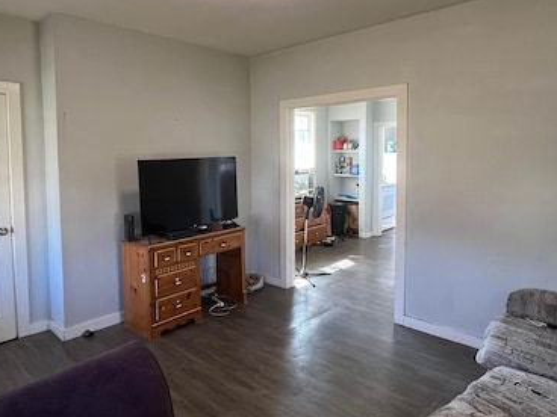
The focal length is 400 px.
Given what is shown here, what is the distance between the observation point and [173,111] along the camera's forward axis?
3.84 meters

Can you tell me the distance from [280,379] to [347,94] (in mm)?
2521

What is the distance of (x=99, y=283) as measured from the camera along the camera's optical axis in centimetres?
343

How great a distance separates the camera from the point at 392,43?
342 cm

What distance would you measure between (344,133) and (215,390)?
603cm

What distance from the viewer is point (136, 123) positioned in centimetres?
356

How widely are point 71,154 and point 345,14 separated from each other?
2.52 metres

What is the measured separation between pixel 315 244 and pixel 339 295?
7.94ft

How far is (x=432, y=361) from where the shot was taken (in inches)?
123

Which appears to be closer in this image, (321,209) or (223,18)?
(223,18)

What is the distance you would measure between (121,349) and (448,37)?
3130 millimetres

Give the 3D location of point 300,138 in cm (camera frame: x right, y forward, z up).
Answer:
(37, 721, 130)

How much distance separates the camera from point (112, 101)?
11.0ft

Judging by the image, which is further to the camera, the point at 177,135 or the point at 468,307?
the point at 177,135

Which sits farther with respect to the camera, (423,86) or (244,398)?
(423,86)

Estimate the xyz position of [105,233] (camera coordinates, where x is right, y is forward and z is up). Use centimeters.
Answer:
(-155, 343, -21)

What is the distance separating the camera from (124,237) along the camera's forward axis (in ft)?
11.6

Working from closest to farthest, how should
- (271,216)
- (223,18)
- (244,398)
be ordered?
(244,398) < (223,18) < (271,216)

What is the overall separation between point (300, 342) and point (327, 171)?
4759 mm

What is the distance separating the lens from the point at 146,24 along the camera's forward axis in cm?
328

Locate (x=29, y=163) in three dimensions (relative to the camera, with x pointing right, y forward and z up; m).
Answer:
(-2.10, 3.15, 0.38)

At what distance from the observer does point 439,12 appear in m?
3.14

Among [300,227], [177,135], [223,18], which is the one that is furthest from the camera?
[300,227]
